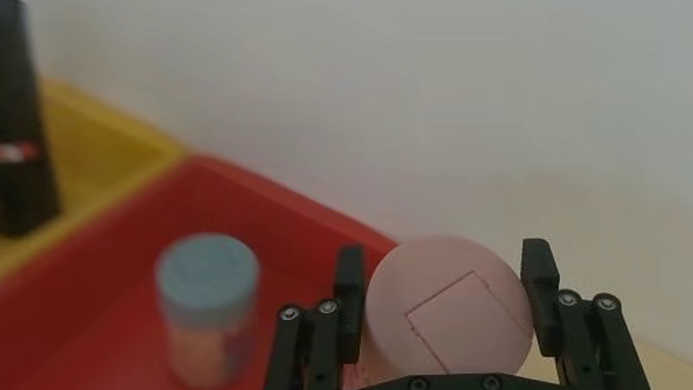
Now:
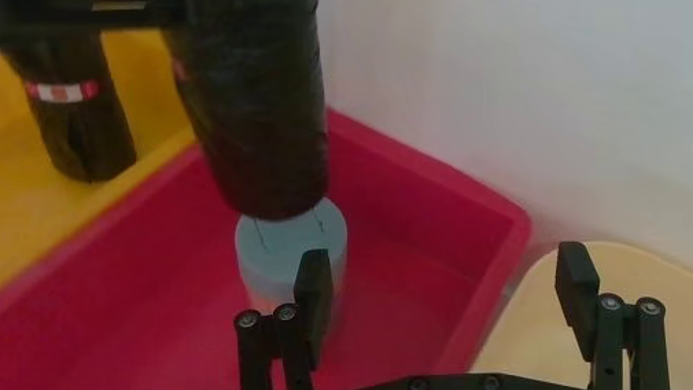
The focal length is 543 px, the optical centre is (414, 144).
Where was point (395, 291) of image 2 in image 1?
hidden
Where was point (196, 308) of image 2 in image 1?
[117, 349]
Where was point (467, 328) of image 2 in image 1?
hidden
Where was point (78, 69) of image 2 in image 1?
[18, 130]
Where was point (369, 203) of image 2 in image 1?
[283, 252]
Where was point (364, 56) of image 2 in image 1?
[278, 122]
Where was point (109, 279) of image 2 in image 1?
[35, 319]
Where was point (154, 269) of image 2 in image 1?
[78, 313]
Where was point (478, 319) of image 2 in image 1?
hidden
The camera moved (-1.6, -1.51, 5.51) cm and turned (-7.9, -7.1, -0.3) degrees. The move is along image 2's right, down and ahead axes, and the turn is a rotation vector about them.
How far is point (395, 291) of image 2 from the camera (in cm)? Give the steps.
In image 1: hidden, so can't triangulate
Estimated depth ≈ 31.1 cm
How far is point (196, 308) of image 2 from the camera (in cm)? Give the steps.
In image 1: (117, 349)
Lens distortion: small
Without the rotation = (117, 349) rotated by (7.9, 7.1, 0.3) degrees = (208, 257)
Parallax in y = 257 - 308 = -51 px
Pixels from centre = 257 - 144 = 113 px
Depth = (focal length · move down - pixels from centre · move ahead) / parallax = (543 · (-1.51) - 113 · 5.51) / (-51) = (-819.93 - 622.63) / (-51) = -1442.56 / (-51) = 28.3 cm
